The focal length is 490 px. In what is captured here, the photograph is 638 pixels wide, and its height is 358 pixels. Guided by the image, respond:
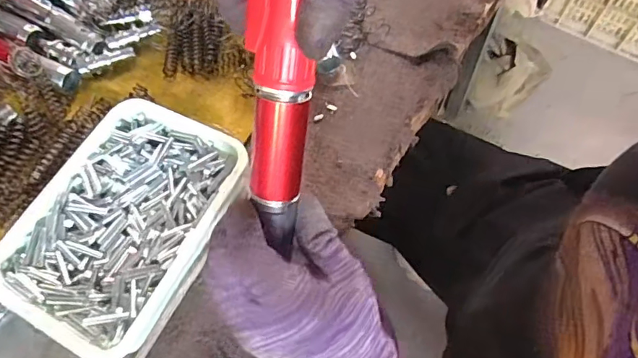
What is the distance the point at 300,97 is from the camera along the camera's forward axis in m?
0.247

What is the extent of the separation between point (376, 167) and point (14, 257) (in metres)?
0.277

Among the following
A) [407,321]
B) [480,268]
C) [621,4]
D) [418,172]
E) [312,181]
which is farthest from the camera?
[621,4]

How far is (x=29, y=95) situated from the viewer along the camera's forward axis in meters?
0.410

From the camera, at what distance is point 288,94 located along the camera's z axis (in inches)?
9.55

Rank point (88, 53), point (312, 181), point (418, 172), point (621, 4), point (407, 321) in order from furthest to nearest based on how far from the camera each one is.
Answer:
1. point (621, 4)
2. point (407, 321)
3. point (418, 172)
4. point (88, 53)
5. point (312, 181)

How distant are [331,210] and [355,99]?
0.111 m

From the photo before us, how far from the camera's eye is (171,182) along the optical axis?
376 mm

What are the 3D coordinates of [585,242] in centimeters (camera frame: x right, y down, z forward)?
(14.8, 3.5, 28.0)

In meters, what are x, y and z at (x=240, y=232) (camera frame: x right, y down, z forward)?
(-0.042, 0.028, 0.263)

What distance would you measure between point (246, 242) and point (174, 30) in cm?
28.0

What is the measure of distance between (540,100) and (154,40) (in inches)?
36.87

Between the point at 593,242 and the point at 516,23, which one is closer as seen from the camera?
the point at 593,242

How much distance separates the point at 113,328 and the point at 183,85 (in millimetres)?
221

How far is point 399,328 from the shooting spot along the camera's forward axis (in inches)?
34.96

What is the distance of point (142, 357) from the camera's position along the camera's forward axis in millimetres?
334

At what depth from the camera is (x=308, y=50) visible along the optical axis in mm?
220

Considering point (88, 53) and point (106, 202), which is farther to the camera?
point (88, 53)

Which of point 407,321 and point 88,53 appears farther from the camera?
point 407,321

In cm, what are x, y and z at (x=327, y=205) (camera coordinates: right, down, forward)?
(0.6, 2.0, 38.4)

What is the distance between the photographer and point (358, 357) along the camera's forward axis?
286 millimetres

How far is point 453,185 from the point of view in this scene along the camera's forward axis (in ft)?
1.846

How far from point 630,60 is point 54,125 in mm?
1213
